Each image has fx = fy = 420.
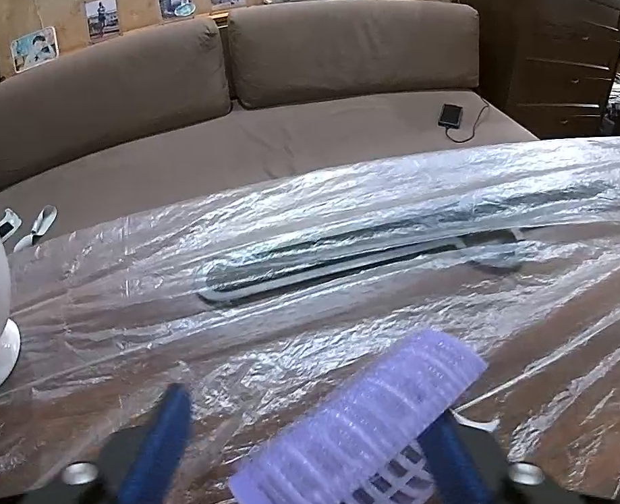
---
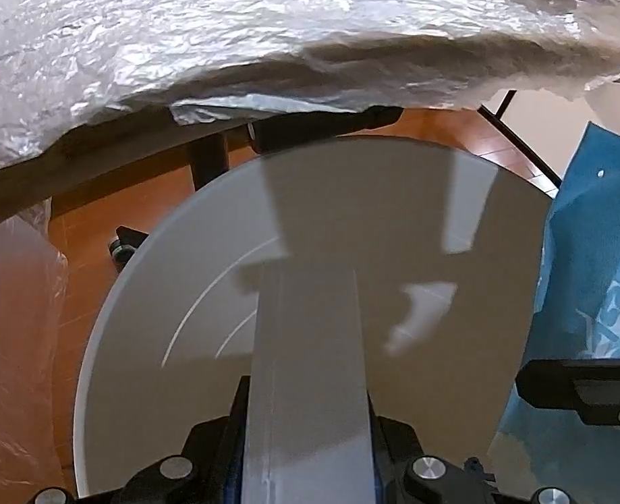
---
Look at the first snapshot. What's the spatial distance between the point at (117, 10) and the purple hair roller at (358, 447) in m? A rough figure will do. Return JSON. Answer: {"estimate_m": 1.51}
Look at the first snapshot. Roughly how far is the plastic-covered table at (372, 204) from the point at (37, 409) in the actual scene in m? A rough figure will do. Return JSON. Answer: {"estimate_m": 0.18}
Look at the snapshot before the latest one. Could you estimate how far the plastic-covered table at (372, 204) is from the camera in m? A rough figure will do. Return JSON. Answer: {"estimate_m": 0.20}
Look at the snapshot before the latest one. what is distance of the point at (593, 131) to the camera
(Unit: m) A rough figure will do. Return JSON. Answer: {"estimate_m": 1.57}
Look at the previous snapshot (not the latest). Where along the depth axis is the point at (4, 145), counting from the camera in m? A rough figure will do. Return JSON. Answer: {"estimate_m": 1.02}
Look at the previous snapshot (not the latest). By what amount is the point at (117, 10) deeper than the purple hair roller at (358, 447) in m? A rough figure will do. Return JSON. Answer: {"estimate_m": 1.04}
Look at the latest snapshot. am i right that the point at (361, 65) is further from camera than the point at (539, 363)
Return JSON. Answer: {"estimate": false}
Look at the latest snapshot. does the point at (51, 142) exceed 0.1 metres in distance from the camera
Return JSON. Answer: {"estimate": false}
